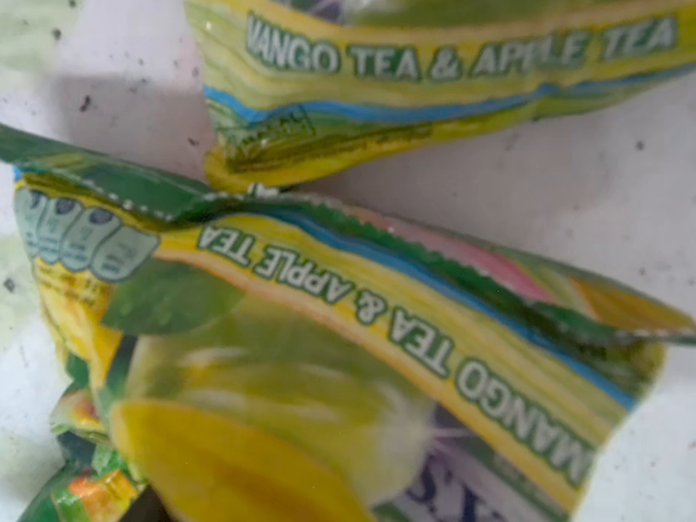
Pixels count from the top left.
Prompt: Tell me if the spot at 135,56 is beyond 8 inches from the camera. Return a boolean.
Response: false

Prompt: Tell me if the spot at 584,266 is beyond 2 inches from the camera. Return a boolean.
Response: true

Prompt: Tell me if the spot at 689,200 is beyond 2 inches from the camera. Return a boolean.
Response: true

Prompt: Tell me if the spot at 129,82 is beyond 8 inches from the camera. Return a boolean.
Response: false

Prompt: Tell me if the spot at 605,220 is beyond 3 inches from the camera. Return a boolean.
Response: true

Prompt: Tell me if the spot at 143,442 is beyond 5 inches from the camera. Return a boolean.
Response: false

